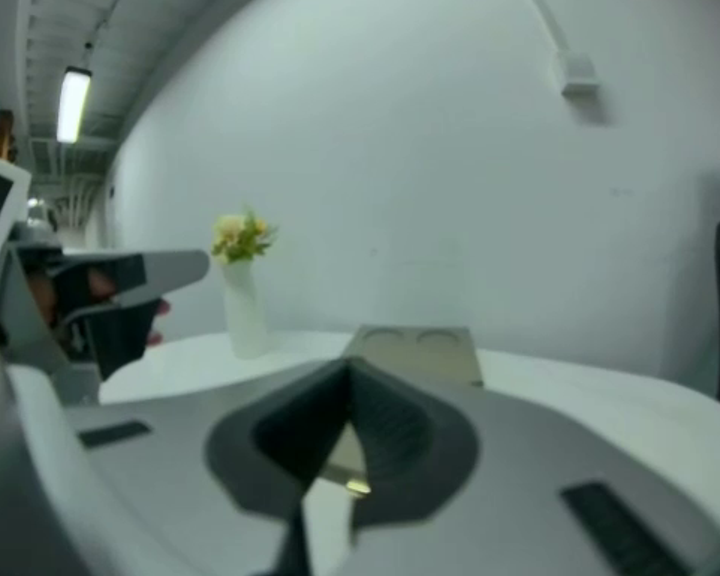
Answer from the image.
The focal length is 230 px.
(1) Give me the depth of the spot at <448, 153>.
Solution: About 16.5 in.
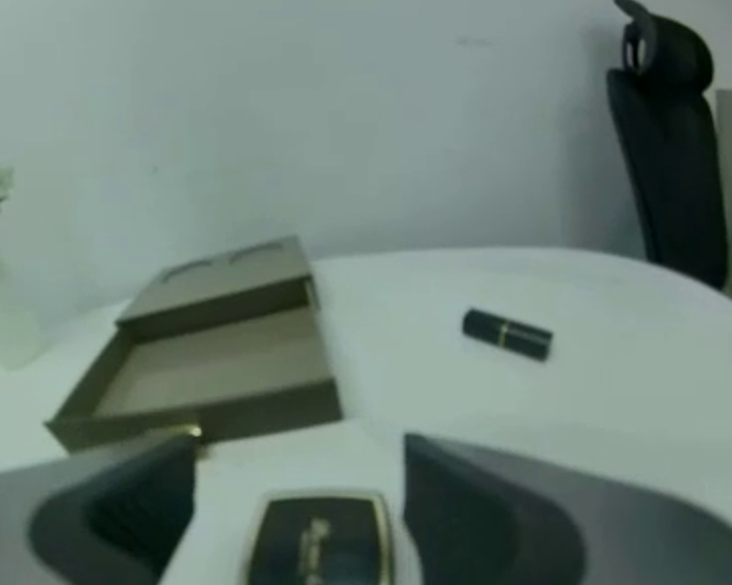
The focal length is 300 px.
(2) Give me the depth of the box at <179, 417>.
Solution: About 6.6 in.
